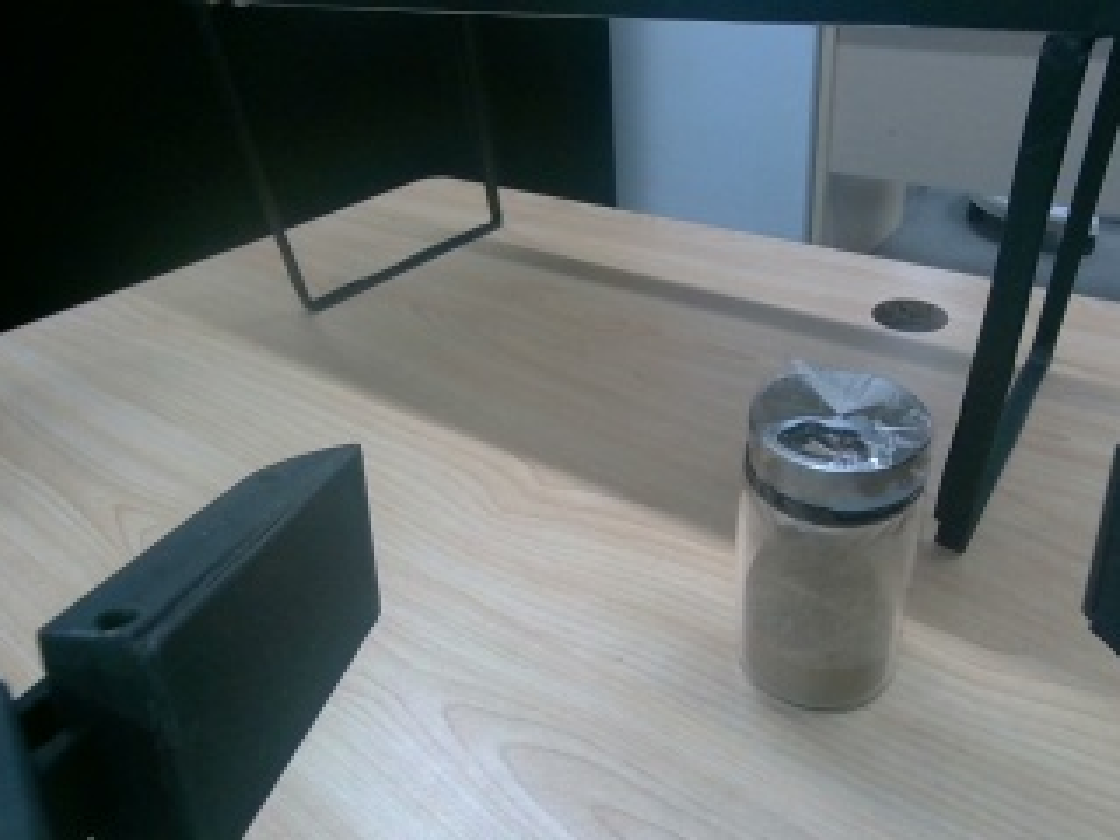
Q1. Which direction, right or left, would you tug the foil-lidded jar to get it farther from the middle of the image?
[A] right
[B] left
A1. [A] right

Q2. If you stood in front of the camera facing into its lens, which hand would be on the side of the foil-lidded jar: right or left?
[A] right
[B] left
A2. [B] left

